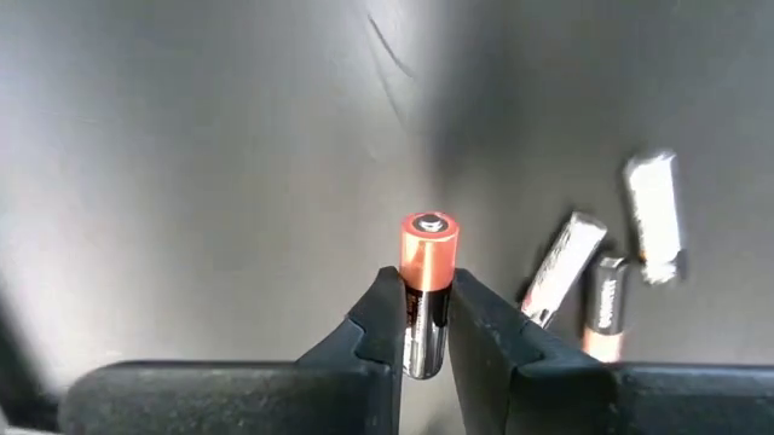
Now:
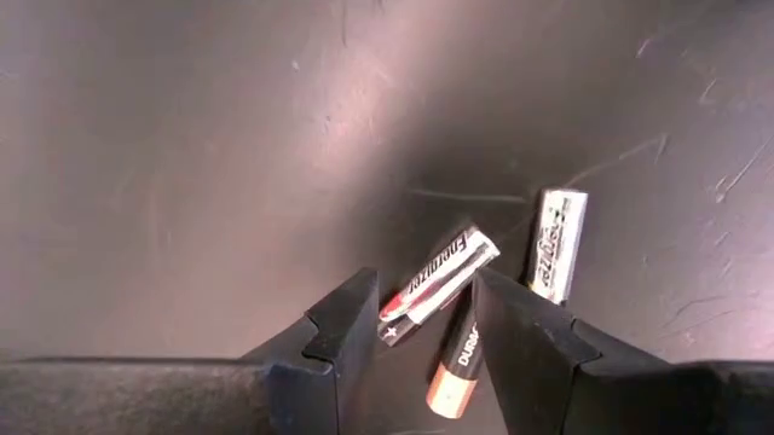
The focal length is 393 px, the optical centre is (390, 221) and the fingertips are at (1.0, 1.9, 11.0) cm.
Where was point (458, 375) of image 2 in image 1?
[602, 333]
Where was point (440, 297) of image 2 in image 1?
[567, 280]
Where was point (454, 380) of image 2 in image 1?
[601, 336]
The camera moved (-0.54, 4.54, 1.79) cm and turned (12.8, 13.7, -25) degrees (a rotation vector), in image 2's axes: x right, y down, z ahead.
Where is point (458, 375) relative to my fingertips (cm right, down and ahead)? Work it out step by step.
Same point in image 1: (602, 333)
Lens distortion: small
Without the rotation = (602, 333) rotated by (-12.8, -13.7, 25) degrees = (426, 485)
Parallax in y = 485 - 375 = 110 px
Pixels from centre = 485 - 221 = 264 px
Depth = (focal length * move down - pixels from centre * move ahead) / parallax = (393 * 4.54 - 264 * 1.79) / 110 = (1784.22 - 472.56) / 110 = 1311.66 / 110 = 11.9 cm
Right of the camera = (x - centre x) * depth / focal length = (458 - 390) * 11.9 / 393 = 2.1 cm
Down from the camera = (y - centre y) * depth / focal length = (375 - 221) * 11.9 / 393 = 4.7 cm
From the fingertips = (right, down, depth) - fingertips = (2.1, 4.7, 11.9) - (1.0, 1.9, 11.0) = (1.1, 2.8, 0.9) cm
Would the fingertips close on that exact spot? no
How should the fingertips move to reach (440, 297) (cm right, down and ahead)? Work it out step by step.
Same point in image 1: (567, 280)
Lens distortion: small
Without the rotation = (567, 280) rotated by (-12.8, -13.7, 25) degrees = (415, 417)
Parallax in y = 417 - 297 = 120 px
Pixels from centre = 417 - 221 = 196 px
Depth = (focal length * move down - pixels from centre * move ahead) / parallax = (393 * 4.54 - 196 * 1.79) / 120 = (1784.22 - 350.84) / 120 = 1433.38 / 120 = 11.9 cm
Right of the camera = (x - centre x) * depth / focal length = (440 - 390) * 11.9 / 393 = 1.5 cm
Down from the camera = (y - centre y) * depth / focal length = (297 - 221) * 11.9 / 393 = 2.3 cm
From the fingertips = (right, down, depth) - fingertips = (1.5, 2.3, 11.9) - (1.0, 1.9, 11.0) = (0.5, 0.4, 0.9) cm
Would the fingertips close on that exact spot? maybe
